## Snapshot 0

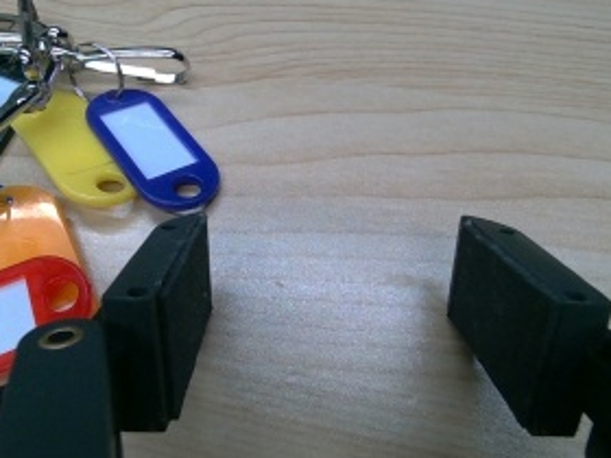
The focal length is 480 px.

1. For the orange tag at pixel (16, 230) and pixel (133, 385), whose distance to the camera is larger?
orange tag at pixel (16, 230)
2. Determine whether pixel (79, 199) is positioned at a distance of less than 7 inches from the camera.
yes
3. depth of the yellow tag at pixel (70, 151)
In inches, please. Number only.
4.7
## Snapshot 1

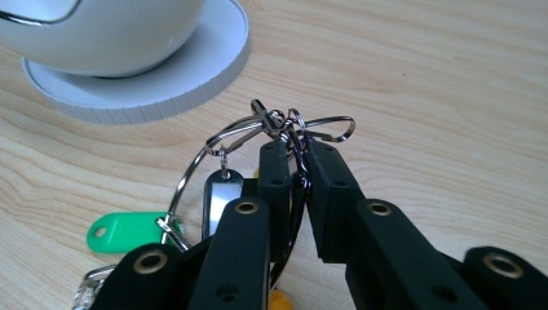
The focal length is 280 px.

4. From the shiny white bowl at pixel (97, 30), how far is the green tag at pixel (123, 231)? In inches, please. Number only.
3.9
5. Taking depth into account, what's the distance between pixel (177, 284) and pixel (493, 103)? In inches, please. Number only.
9.3
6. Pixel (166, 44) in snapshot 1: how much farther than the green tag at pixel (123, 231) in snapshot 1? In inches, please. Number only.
1.0
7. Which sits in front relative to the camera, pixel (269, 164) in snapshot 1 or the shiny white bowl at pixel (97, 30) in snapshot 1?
pixel (269, 164) in snapshot 1
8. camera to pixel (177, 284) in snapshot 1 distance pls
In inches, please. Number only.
2.2
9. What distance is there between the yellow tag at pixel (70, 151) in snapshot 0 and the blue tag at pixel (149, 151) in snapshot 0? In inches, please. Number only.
0.8
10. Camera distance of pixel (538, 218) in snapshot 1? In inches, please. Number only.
6.0
